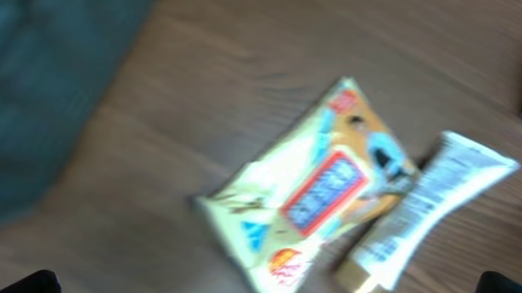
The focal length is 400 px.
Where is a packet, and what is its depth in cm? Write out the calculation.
Position in the image: (333, 176)
Edge pixels: (235, 260), (389, 132)
Size in the image = √((389 − 235)² + (260 − 132)²) = 200 px
Real size ≈ 19.7 cm
Distance = focal length × real size ÷ size in the image = 400 × 19.7 ÷ 200 = 39.4 cm
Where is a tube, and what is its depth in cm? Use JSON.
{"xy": [468, 166], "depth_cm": 39.0}
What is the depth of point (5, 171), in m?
0.232
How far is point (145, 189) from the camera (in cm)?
38.4
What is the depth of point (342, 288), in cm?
40.3
